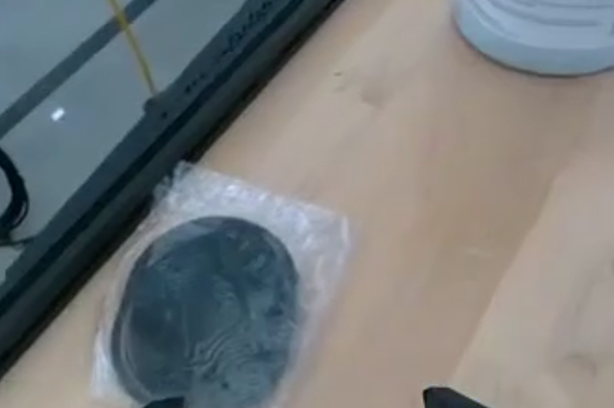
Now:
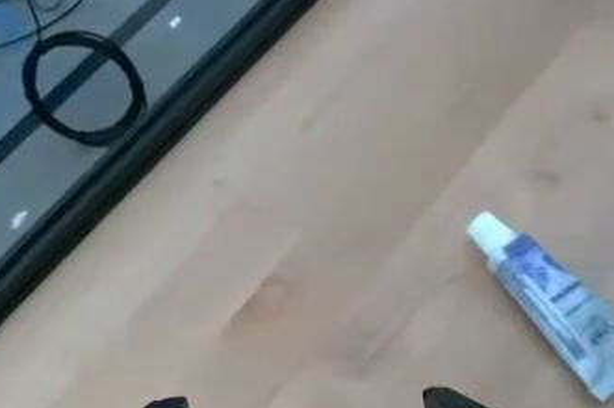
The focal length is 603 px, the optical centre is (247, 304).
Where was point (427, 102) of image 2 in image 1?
[402, 257]
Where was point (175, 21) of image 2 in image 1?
[58, 113]
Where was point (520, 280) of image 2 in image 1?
out of view
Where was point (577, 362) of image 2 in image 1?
out of view
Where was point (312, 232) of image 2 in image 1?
out of view
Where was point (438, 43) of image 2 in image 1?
[402, 176]
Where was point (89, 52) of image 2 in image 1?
out of view
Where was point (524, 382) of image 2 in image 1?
out of view
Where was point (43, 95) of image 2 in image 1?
out of view
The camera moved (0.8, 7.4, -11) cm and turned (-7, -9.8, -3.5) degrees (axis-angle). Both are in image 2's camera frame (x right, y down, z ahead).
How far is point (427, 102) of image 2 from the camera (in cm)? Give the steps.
Same point in image 1: (402, 257)
Lens distortion: small
Without the rotation = (402, 257) rotated by (7, 9.8, 3.5) degrees = (527, 190)
Parallax in x = 527 - 427 = 100 px
Pixels from centre = 527 - 247 = 280 px
Depth = (focal length * move right - pixels from centre * move ahead) / parallax = (603 * 0.8 - 280 * (-11)) / 100 = (482.4 - (-3080)) / 100 = 3562.4 / 100 = 35.6 cm
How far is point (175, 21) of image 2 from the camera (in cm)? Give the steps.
Same point in image 1: (58, 113)
Lens distortion: small
Without the rotation = (58, 113) rotated by (7, 9.8, 3.5) degrees = (175, 29)
Parallax in y = 29 - 21 = 8 px, too small to triangulate
Estimated depth ~ 170.9 cm
